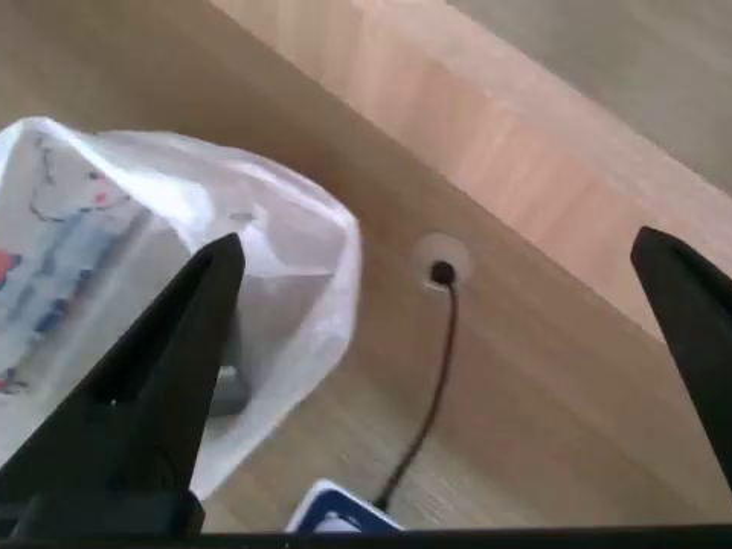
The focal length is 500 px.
### Can you tell me which is farther away, the spot at pixel (555,423) or the spot at pixel (57,40)?
The spot at pixel (57,40)

### Can you tell me which is farther away, the spot at pixel (256,218) or the spot at pixel (490,238)?
The spot at pixel (490,238)

### Can you tell me which is farther away, the spot at pixel (356,449) or the spot at pixel (403,218)?
The spot at pixel (403,218)

### Depth of the spot at pixel (278,23) from the viewer? Give it in cm.
49.0 centimeters

### Measure how far the spot at pixel (278,23) and the spot at pixel (403,218) are from each other. Give it in cm.
22.9 centimeters

### How far off is the spot at pixel (256,218) from the spot at pixel (555,423)? Give it in cm.
28.5 centimeters

